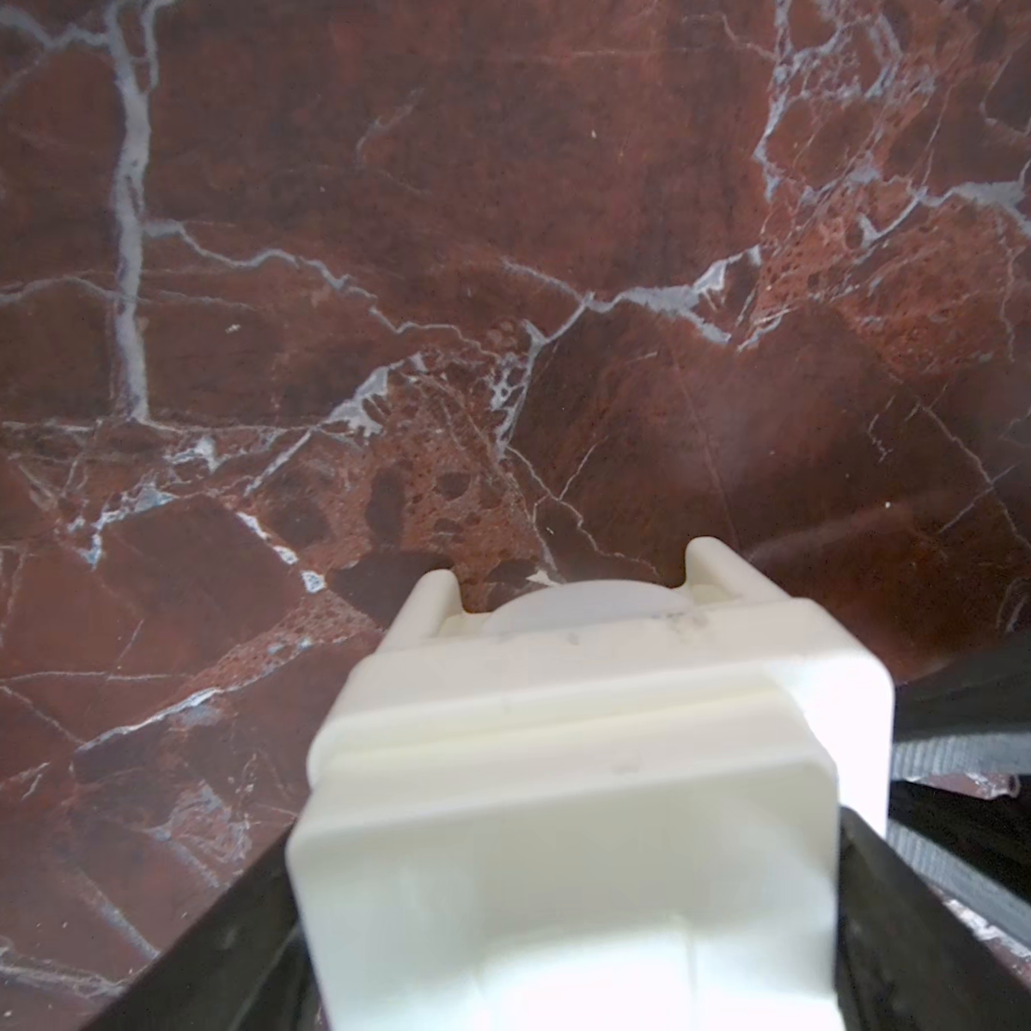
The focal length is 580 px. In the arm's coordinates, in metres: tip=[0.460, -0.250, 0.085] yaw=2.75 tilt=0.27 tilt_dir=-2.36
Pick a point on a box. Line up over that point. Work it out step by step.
Box: pixel (562, 759)
Where the gripper would land: (580, 840)
Offset right in the image ≈ -0.003 m
Offset up in the image ≈ 0.021 m
Image right, in the arm's axes = (cos(yaw), sin(yaw)) = (cos(2.75), sin(2.75)) = (-0.924, 0.382)
Image up, in the arm's axes = (-sin(yaw), cos(yaw)) = (-0.382, -0.924)
Move = offset right · image right + offset up · image up = -0.003 · (-0.924, 0.382) + 0.021 · (-0.382, -0.924) = (-0.005, -0.021) m
Target = tip + move = (0.460, -0.250) + (-0.005, -0.021) = (0.455, -0.271) m
Distance to move = √((-0.005)² + (-0.021)²) = 0.022 m
Lined up already (within 0.02 m)? 0.022 ≥ 0.02, so no
